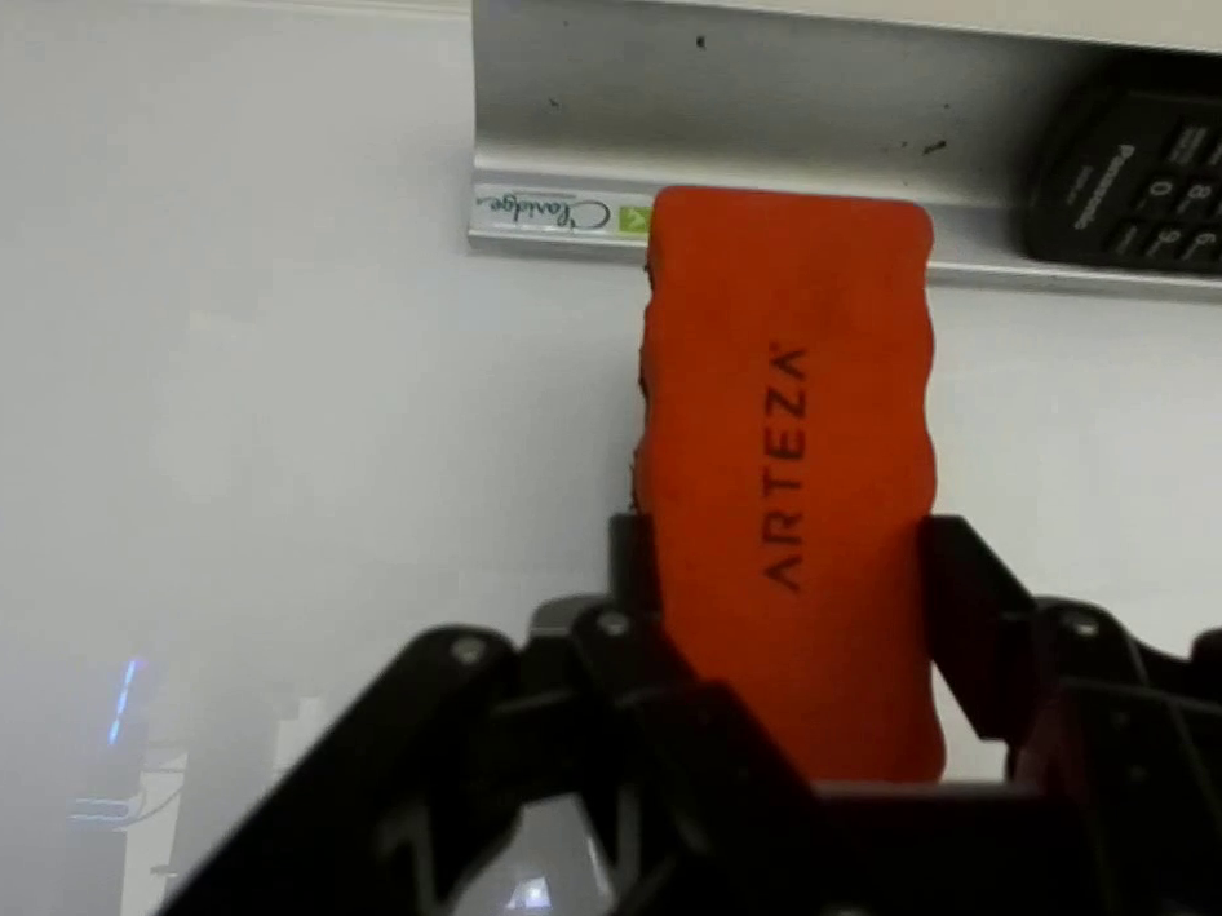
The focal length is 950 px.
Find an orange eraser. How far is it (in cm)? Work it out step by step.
Location: (784, 482)
Edges: (634, 488), (934, 481)
Size in the image = sqrt((934 - 634)^2 + (488 - 481)^2) = 300 px
Physical size: about 5.3 cm
Distance from the camera = focal length * physical size / size in the image = 950 * 5.3 / 300 = 16.8 cm
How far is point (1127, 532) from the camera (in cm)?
25.1
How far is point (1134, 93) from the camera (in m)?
0.228
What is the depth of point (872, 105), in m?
0.249
